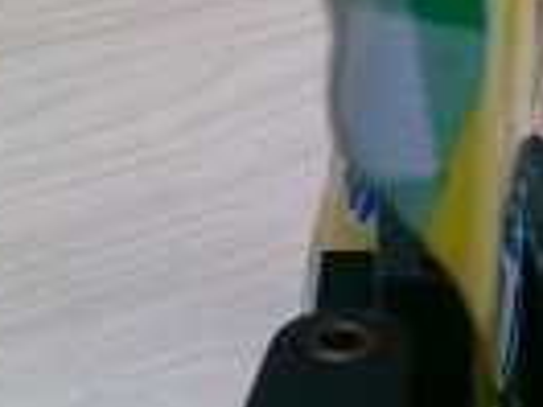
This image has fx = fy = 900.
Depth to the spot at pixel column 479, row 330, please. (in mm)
About 81 mm
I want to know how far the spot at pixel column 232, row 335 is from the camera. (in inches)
About 9.7 in
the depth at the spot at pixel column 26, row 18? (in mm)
About 339 mm
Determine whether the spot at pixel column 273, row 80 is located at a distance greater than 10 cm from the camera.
Yes
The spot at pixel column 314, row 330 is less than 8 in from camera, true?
Yes
